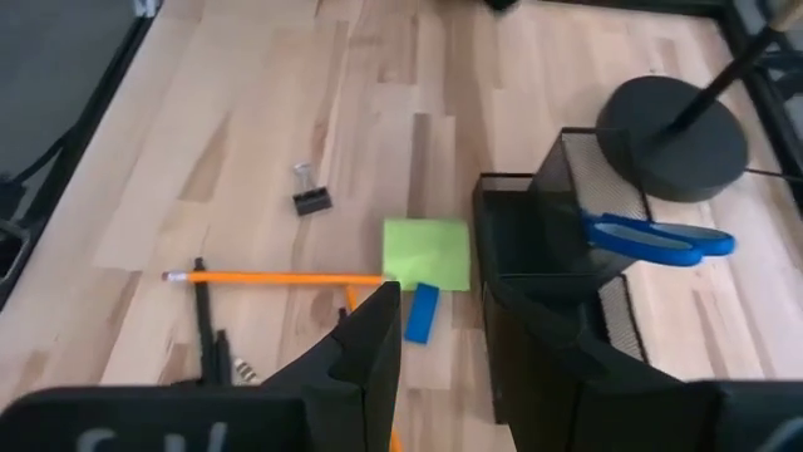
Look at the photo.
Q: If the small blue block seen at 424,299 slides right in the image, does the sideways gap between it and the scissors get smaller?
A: Yes.
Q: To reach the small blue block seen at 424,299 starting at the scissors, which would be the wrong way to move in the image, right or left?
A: Right.
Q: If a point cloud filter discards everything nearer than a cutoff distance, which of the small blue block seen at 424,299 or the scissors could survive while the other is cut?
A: The small blue block.
